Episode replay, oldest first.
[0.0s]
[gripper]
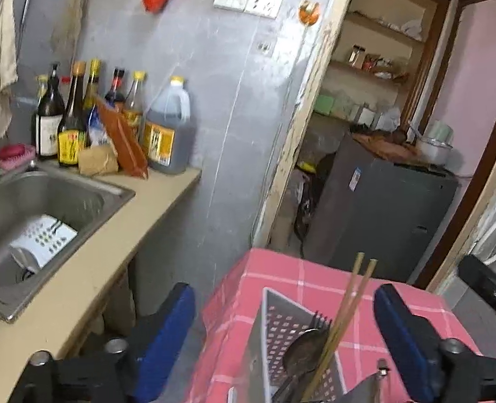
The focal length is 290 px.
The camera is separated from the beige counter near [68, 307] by 1.1 ft.
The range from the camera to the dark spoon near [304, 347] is 0.8 ft.
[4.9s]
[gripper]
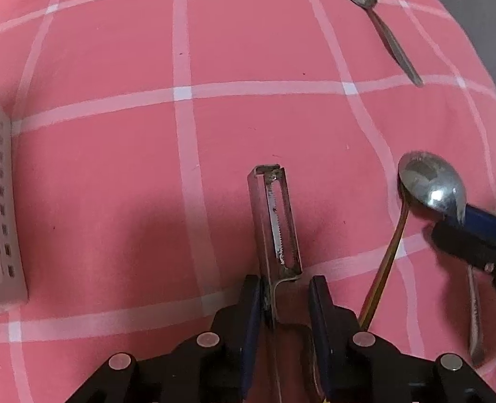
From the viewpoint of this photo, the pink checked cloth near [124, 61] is 0.5 ft away.
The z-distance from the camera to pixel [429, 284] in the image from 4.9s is 0.4 ft.
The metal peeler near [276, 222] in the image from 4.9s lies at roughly 0.4 ft from the camera.
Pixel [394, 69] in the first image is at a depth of 5.7 ft.
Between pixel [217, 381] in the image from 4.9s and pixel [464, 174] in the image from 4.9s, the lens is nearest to pixel [217, 381] in the image from 4.9s.
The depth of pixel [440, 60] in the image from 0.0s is 4.8 ft.
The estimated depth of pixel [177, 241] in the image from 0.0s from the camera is 3.1 ft.
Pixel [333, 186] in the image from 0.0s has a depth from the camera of 5.0 ft.
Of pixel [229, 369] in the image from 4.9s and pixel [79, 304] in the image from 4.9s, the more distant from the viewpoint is pixel [79, 304] in the image from 4.9s.
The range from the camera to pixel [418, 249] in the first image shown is 4.1 ft.
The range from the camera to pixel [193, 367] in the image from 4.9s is 0.2 ft.
